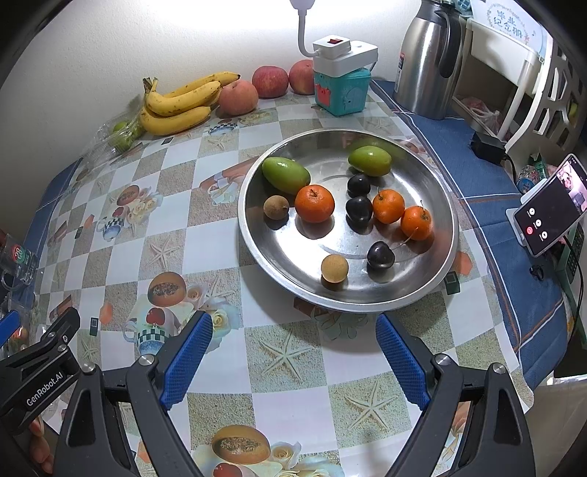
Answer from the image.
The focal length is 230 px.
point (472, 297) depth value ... 185 millimeters
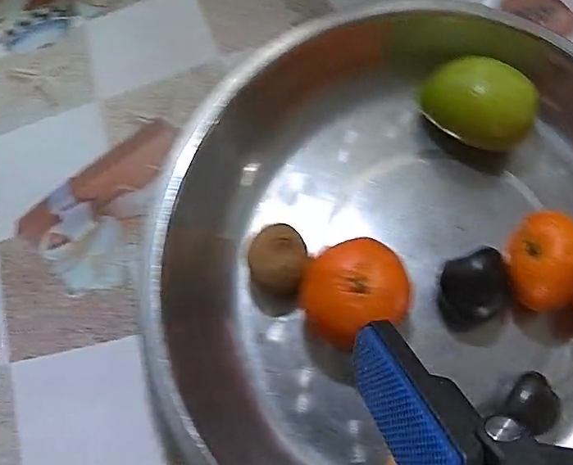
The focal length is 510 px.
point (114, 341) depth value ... 200 millimeters
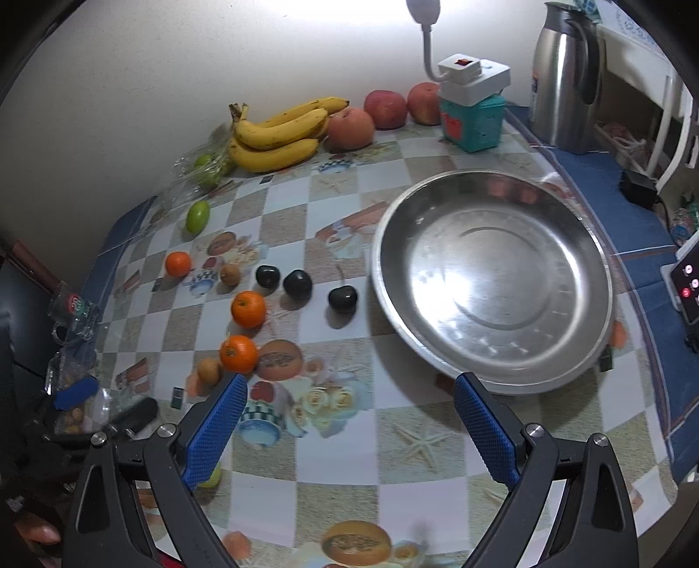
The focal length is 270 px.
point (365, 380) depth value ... 209 millimeters
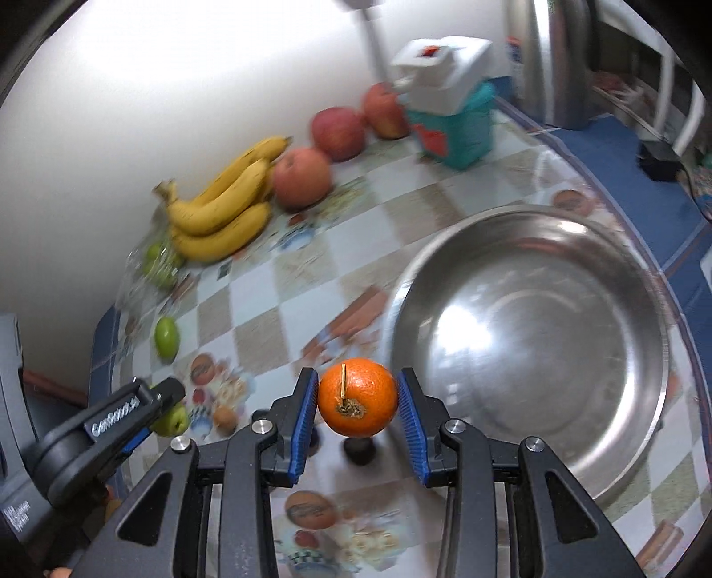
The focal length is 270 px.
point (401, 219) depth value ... 254 millimeters
